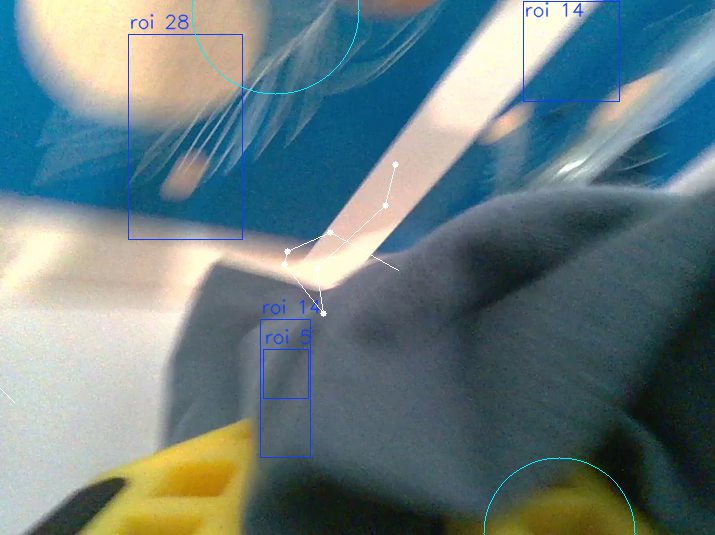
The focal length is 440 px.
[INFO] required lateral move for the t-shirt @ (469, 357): Right.
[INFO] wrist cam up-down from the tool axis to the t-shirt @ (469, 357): Up 30 millimeters.
